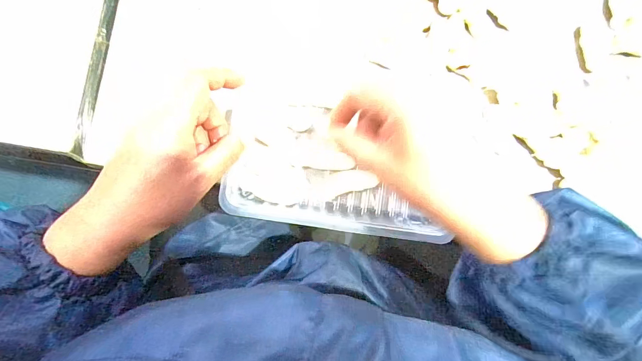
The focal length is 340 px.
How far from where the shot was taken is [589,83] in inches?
13.08

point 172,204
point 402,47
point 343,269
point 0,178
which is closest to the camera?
point 172,204

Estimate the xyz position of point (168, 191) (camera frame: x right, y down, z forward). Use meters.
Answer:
(-0.105, 0.008, 0.232)

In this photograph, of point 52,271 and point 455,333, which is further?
point 52,271

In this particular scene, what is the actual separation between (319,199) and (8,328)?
22.7cm

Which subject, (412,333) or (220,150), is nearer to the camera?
(412,333)

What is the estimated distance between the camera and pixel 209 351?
6.52 inches

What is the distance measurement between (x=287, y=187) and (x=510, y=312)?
0.640ft

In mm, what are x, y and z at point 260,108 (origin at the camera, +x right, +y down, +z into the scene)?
(-55, -65, 305)

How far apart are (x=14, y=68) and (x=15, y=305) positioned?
640 mm

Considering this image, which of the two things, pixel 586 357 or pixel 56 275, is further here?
pixel 56 275

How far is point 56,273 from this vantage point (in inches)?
8.44

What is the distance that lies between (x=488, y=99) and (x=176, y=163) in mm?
288

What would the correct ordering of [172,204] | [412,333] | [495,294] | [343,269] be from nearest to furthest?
[412,333], [495,294], [172,204], [343,269]

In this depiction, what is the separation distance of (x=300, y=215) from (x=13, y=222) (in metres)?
0.210

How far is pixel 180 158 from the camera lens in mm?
234

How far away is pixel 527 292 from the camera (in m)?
0.195

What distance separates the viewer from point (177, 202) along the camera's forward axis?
239mm

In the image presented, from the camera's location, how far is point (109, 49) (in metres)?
0.310

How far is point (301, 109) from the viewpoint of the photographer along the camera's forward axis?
0.314 meters

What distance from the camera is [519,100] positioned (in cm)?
32.5

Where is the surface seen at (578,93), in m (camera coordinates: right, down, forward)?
(0.251, -0.085, 0.327)

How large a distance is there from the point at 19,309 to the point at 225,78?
0.201 metres
